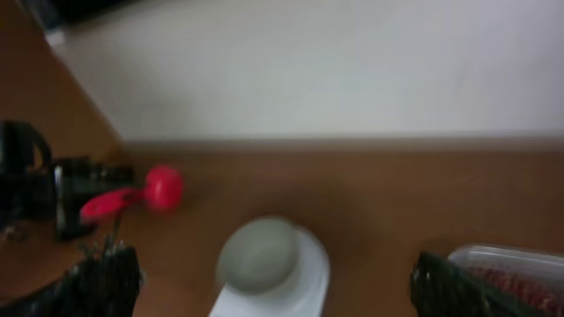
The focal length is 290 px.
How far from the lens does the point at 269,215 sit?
56.7 cm

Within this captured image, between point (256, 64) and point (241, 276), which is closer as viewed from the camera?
point (241, 276)

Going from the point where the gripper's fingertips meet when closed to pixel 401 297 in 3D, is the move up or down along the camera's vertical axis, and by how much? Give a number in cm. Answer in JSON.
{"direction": "down", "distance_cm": 15.0}

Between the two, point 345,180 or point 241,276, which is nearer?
point 241,276

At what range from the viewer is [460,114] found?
0.554 m

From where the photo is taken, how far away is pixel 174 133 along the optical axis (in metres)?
0.935

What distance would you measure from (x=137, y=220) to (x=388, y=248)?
0.556 m

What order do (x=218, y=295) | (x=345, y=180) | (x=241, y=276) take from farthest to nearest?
1. (x=345, y=180)
2. (x=218, y=295)
3. (x=241, y=276)

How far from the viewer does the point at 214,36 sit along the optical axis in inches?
25.75

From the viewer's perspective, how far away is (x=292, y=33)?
582mm

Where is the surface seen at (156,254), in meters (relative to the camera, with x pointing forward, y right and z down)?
(0.568, -0.246, 0.192)

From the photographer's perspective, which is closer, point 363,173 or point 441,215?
point 441,215

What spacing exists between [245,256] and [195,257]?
0.145 metres

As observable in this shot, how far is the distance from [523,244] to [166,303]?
0.541 metres

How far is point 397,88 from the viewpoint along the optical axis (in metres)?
0.570

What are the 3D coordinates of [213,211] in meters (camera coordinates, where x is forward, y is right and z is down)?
(0.624, -0.144, 0.118)

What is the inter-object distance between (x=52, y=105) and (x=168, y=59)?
441 mm

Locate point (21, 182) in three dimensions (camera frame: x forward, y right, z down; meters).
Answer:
(0.340, -0.310, 0.030)

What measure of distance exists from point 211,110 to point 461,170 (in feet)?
2.029

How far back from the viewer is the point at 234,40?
25.25 inches

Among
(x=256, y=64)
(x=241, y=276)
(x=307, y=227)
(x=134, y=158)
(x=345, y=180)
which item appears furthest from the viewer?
(x=134, y=158)

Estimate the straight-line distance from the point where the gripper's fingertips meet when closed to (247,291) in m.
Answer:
0.339

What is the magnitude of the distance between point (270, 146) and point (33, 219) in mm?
524

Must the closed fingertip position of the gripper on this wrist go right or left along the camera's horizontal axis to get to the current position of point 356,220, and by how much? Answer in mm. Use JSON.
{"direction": "right", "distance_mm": 134}

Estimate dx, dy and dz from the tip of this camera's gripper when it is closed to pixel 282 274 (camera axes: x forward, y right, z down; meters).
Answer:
(0.311, 0.004, 0.131)

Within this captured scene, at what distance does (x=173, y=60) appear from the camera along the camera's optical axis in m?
0.744

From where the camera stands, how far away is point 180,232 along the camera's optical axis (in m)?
0.601
